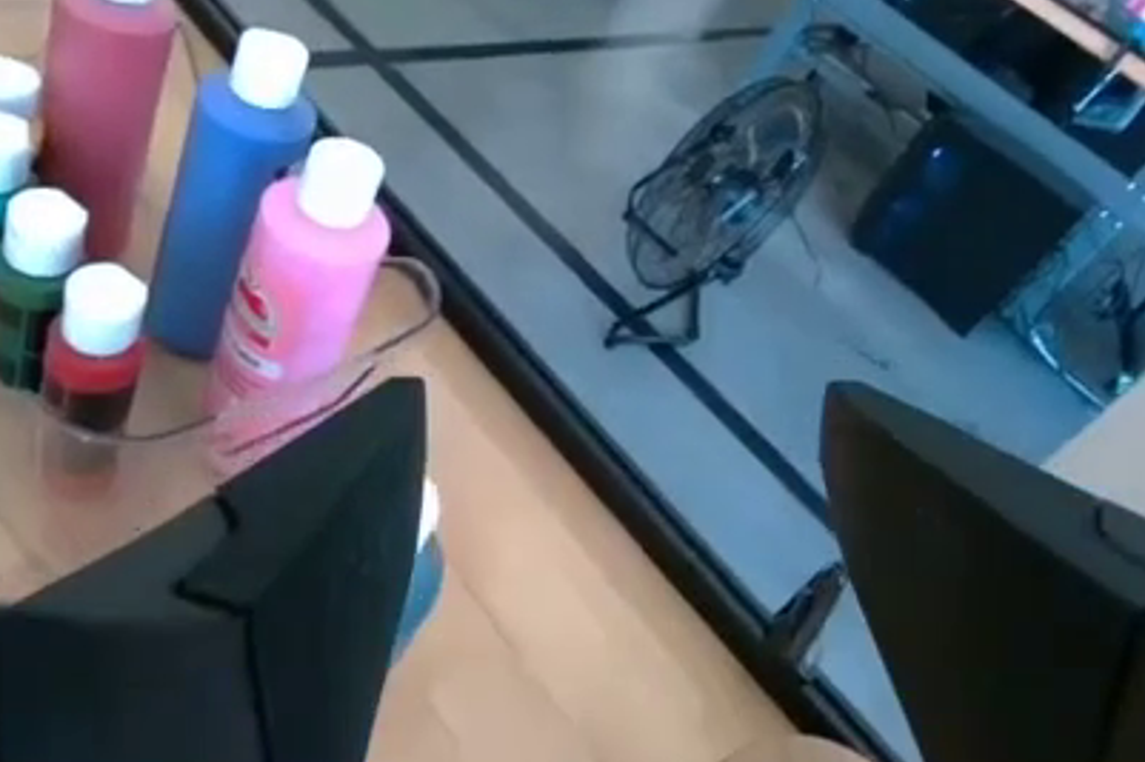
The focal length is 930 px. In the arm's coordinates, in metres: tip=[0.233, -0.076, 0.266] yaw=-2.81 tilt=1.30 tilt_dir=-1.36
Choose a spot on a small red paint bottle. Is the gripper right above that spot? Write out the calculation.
Small red paint bottle: at (98, 349)
Going straight down, the gripper lands: below the picture
Offset right in the picture ≈ -0.102 m
Offset up in the picture ≈ 0.167 m
Picture right, in the arm's axes = (cos(yaw), sin(yaw)) = (cos(-2.81), sin(-2.81)) = (-0.946, -0.326)
Picture up, in the arm's axes = (-sin(yaw), cos(yaw)) = (0.326, -0.946)
Move = offset right · picture right + offset up · picture up = -0.102 · (-0.946, -0.326) + 0.167 · (0.326, -0.946) = (0.151, -0.125) m
Target = tip + move = (0.233, -0.076) + (0.151, -0.125) = (0.384, -0.201) m
Length of the move = √(0.151² + (-0.125)²) = 0.196 m
Lined up (within 0.02 m)? 0.196 ≥ 0.02, so no
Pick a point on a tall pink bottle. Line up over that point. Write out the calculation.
Tall pink bottle: at (109, 41)
Going straight down, the gripper lands: below the picture
Offset right in the picture ≈ -0.148 m
Offset up in the picture ≈ 0.288 m
Picture right, in the arm's axes = (cos(yaw), sin(yaw)) = (cos(-2.81), sin(-2.81)) = (-0.946, -0.326)
Picture up, in the arm's axes = (-sin(yaw), cos(yaw)) = (0.326, -0.946)
Move = offset right · picture right + offset up · picture up = -0.148 · (-0.946, -0.326) + 0.288 · (0.326, -0.946) = (0.234, -0.224) m
Target = tip + move = (0.233, -0.076) + (0.234, -0.224) = (0.467, -0.300) m
Length of the move = √(0.234² + (-0.224)²) = 0.324 m
Already lined up (within 0.02 m)? 0.324 ≥ 0.02, so no
